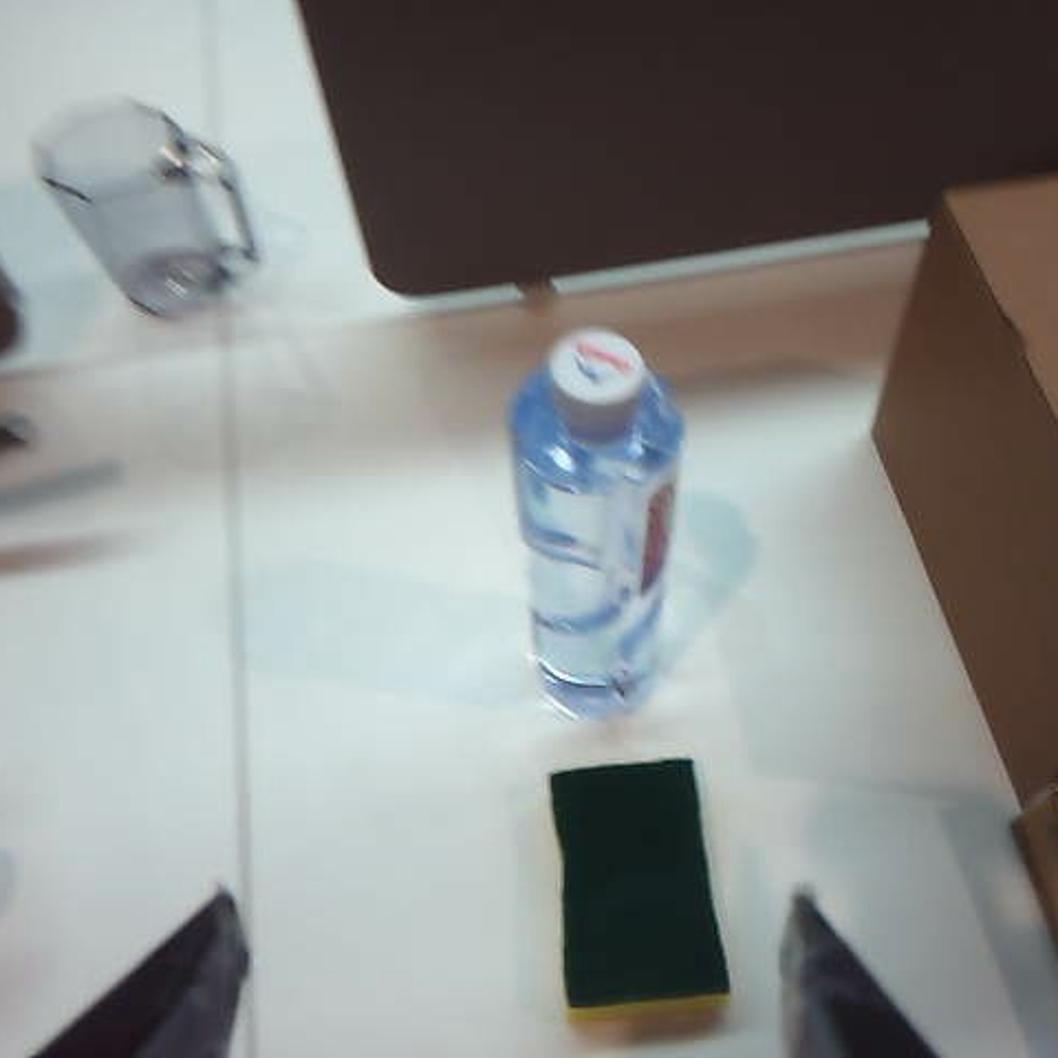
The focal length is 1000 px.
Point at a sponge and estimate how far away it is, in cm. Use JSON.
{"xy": [638, 884], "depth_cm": 44.7}
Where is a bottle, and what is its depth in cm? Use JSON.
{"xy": [594, 532], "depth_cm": 36.4}
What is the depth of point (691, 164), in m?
0.587
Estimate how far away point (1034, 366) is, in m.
0.409
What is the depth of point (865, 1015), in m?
0.080
